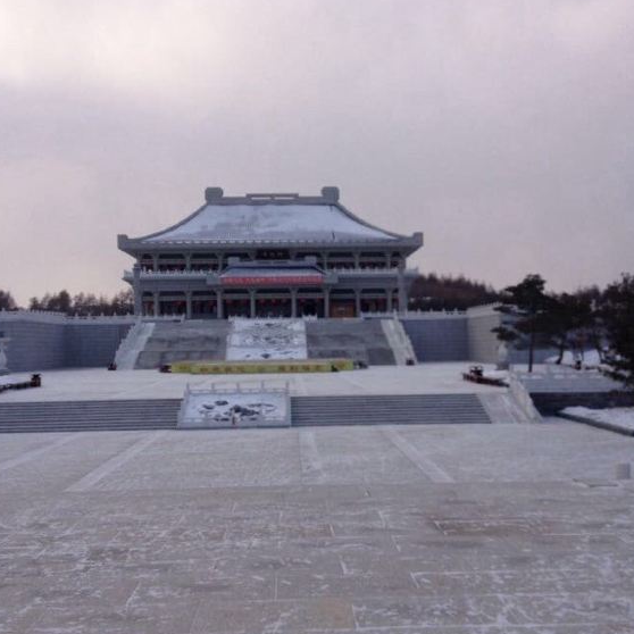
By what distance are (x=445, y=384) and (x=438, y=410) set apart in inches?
220

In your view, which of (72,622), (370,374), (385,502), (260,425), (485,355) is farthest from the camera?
(485,355)

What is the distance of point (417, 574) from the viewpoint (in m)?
7.05

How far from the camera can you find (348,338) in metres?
46.4

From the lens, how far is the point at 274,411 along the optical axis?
72.4 feet

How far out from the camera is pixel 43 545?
27.3 ft

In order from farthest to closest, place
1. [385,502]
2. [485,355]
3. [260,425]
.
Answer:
[485,355], [260,425], [385,502]

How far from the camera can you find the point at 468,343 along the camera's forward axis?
5008cm

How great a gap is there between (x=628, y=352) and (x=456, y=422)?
5.03m

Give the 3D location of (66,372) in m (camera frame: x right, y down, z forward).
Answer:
(-13.66, 3.00, 43.34)

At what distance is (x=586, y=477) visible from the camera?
12567 mm

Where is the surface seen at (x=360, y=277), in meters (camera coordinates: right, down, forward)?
(3.26, -2.93, 58.74)

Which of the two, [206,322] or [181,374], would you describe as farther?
[206,322]

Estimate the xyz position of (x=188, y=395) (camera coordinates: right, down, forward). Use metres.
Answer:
(-3.74, 2.29, 22.97)

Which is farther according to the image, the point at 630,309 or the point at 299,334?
the point at 299,334

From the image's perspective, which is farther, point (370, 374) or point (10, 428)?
point (370, 374)

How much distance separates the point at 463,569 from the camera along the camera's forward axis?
7158mm

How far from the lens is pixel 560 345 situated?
36.7m

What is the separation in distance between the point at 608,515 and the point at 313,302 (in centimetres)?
5038

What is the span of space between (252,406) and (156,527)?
1332 cm

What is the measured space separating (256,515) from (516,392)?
50.7 ft

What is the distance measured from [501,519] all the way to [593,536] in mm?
1171

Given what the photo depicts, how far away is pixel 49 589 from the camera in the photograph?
270 inches
